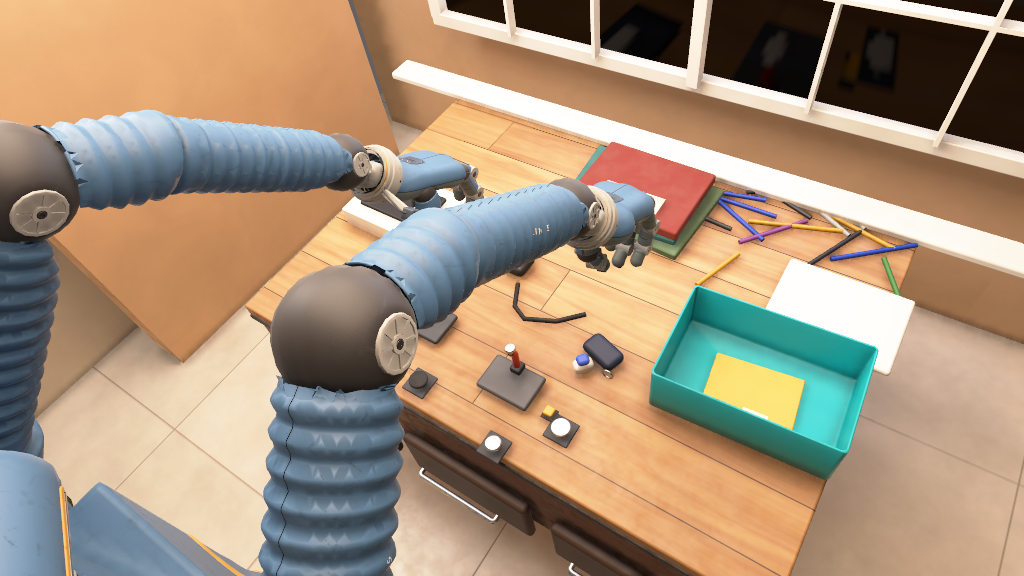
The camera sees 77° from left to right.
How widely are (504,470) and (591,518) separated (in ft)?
0.718

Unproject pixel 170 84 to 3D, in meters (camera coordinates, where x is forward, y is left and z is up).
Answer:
(2.008, 1.066, 0.635)

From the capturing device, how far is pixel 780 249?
1544 millimetres

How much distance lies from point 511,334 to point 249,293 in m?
1.543

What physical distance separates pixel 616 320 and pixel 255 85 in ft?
5.232

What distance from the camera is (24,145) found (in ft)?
1.792

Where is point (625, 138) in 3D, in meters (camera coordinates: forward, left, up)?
(1.815, -0.320, 0.422)

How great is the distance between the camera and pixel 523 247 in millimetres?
656

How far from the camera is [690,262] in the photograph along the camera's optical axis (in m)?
1.553

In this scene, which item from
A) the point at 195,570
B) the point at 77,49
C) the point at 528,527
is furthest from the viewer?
the point at 77,49

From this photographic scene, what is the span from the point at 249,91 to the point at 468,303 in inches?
50.86

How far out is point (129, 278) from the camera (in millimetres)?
2140

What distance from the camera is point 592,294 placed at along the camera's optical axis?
1.531 metres

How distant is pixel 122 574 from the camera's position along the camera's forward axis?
66.8 cm

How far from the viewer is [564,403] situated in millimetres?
1367

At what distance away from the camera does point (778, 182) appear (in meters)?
1.642

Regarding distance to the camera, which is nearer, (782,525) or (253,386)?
(782,525)

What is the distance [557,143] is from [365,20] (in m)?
1.393

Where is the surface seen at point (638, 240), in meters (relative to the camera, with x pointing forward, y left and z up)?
(1.107, -0.218, 0.082)

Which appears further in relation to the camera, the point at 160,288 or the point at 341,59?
the point at 341,59

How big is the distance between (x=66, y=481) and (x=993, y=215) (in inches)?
120.38

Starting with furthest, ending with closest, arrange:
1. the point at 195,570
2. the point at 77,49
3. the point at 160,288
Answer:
the point at 160,288 → the point at 77,49 → the point at 195,570

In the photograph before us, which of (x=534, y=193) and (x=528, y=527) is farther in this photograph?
(x=528, y=527)
